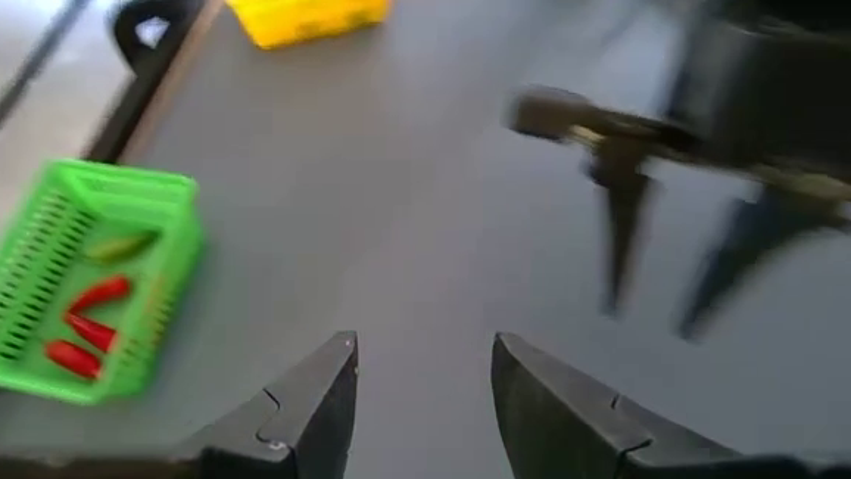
**Question:** From the wrist camera, does the green basket @ 64,280 show up left or right of the gripper? Format: JSON
**Answer:** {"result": "left"}

**Question:** Distance the end effector must still advance to draw even with the green basket @ 64,280? In m, please. Format: JSON
**Answer:** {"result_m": 0.232}

